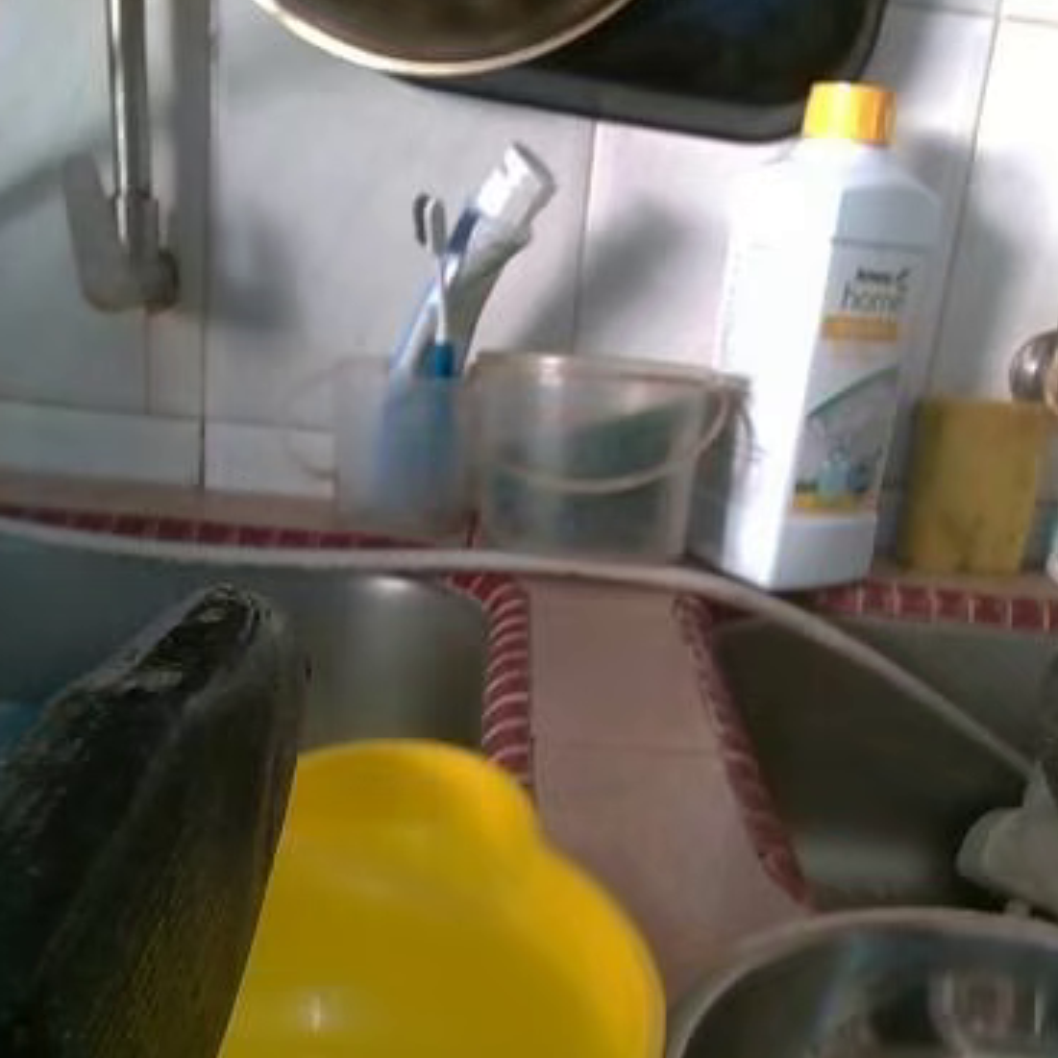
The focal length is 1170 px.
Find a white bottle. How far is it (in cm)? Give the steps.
Pixel: (834, 240)
Opposite edges: (789, 586), (852, 86)
Size in the image = √((852 − 789)² + (586 − 86)²) = 504 px
Actual size ≈ 22.1 cm
Distance from the camera = focal length × actual size / size in the image = 1170 × 22.1 / 504 = 51.3 cm
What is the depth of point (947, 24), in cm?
56.3
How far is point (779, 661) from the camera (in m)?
0.548
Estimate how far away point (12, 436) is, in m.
0.602
